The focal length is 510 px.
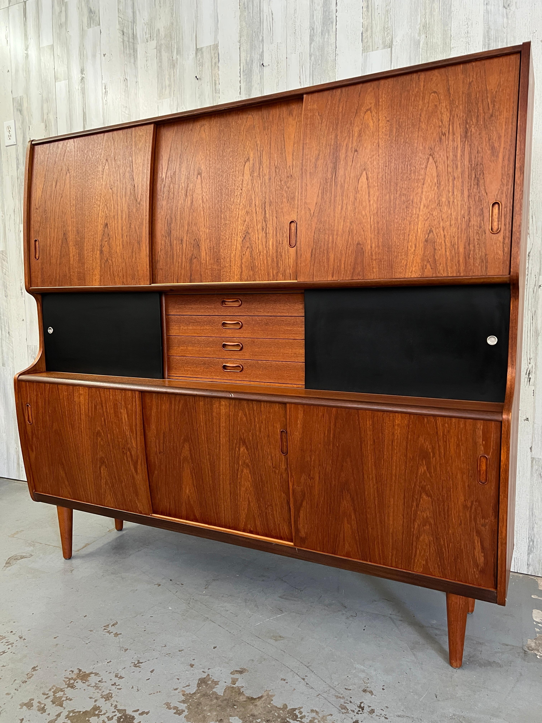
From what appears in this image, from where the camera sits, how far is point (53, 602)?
81.1 inches

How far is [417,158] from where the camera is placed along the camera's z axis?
1.57 m

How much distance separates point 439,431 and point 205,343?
3.30 ft

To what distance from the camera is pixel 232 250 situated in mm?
1914

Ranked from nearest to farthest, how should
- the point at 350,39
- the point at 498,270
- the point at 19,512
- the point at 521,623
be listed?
the point at 498,270 → the point at 521,623 → the point at 350,39 → the point at 19,512

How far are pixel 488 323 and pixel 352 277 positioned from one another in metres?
0.45

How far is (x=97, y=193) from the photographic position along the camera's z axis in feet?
7.08

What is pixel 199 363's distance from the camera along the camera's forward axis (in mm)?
2117

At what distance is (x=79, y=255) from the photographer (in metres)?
2.22

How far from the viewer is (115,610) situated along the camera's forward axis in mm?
1987

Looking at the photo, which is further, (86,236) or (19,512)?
(19,512)

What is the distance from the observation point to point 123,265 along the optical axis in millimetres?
2119

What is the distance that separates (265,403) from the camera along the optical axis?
5.91ft

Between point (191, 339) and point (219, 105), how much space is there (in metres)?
0.90

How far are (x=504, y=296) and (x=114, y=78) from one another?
2472 mm

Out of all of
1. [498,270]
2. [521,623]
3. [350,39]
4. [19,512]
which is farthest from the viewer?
[19,512]

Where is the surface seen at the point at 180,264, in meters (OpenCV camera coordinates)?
(-0.36, -0.39, 2.03)

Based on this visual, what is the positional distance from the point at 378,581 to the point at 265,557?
1.73ft

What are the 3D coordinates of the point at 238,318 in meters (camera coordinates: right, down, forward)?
(-0.13, -0.17, 2.02)

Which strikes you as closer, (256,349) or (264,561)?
(256,349)

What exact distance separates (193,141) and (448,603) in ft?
6.15

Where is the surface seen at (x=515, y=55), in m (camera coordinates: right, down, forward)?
(0.69, -0.86, 1.42)

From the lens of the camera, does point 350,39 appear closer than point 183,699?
No
